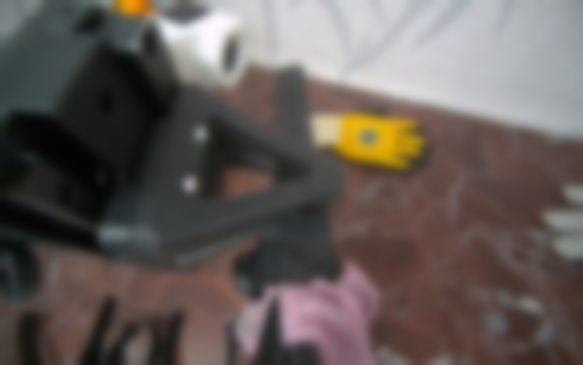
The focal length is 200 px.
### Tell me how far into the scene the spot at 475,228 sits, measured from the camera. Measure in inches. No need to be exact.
13 inches

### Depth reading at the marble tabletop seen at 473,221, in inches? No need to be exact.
13 inches

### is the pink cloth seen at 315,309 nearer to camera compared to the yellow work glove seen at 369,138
Yes

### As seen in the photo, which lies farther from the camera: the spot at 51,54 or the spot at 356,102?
The spot at 356,102

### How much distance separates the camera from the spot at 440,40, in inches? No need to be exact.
16 inches

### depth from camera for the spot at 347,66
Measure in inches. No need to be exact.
20 inches

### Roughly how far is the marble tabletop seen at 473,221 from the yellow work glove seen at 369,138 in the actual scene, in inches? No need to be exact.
8 inches

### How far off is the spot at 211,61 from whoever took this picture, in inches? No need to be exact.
5 inches

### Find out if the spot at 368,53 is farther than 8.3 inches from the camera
Yes

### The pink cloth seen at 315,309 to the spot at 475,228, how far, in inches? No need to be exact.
15 inches

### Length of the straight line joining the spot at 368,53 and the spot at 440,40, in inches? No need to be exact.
5 inches

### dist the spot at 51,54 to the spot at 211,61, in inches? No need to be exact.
3 inches

